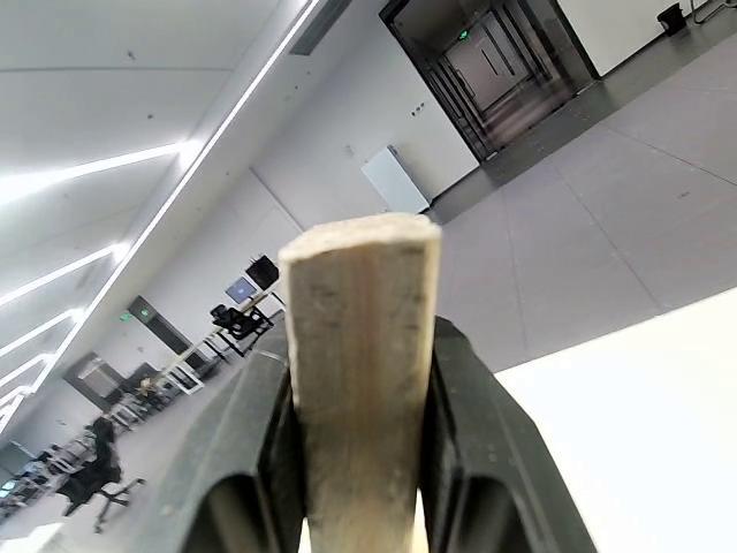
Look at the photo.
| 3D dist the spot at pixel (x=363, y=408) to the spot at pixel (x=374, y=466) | 0.014 meters |
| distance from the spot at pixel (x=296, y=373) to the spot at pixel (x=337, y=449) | 0.018 meters |
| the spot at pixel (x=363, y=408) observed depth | 0.063 meters |
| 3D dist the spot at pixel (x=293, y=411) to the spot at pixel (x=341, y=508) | 0.025 meters |
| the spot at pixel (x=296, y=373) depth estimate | 0.062 meters |
